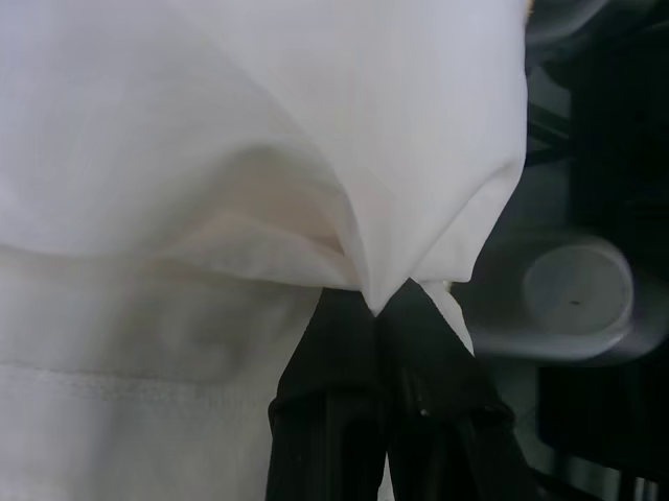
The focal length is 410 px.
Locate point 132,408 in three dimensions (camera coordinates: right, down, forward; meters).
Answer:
(-0.040, 0.031, 0.081)

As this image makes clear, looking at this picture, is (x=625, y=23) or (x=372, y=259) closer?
(x=372, y=259)

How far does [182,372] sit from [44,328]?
0.028 meters

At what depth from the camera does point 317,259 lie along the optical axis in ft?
0.239

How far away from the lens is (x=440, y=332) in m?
0.067

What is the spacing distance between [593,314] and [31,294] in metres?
0.273

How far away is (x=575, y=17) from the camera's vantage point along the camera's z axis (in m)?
0.298

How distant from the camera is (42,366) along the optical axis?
0.260ft

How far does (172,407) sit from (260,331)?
0.023 metres

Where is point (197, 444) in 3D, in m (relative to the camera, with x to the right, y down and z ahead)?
(-0.027, 0.038, 0.081)

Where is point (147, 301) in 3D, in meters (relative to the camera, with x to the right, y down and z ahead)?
(-0.038, 0.010, 0.082)

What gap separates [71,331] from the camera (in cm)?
8.0

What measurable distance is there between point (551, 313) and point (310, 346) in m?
0.236

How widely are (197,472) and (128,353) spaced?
0.089 feet

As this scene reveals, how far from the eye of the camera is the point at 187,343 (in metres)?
0.084

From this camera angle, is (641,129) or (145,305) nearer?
(145,305)

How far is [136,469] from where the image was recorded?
0.079 meters

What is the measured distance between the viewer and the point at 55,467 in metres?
0.076

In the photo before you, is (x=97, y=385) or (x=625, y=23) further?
(x=625, y=23)

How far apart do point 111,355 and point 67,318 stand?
0.037ft

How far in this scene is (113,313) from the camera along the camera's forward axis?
81 mm
